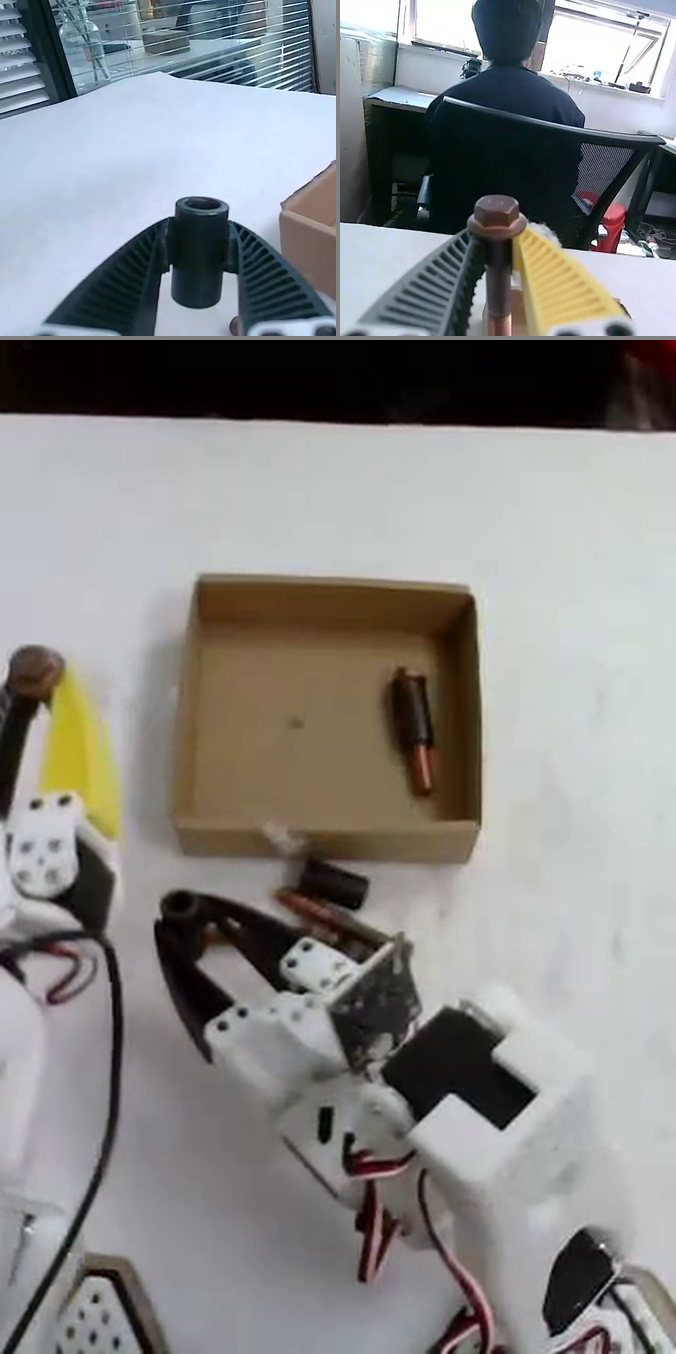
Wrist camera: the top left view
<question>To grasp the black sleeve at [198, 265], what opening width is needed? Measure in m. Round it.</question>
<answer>approx. 0.02 meters</answer>
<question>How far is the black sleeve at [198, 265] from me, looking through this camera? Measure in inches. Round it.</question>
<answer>approx. 4 inches</answer>
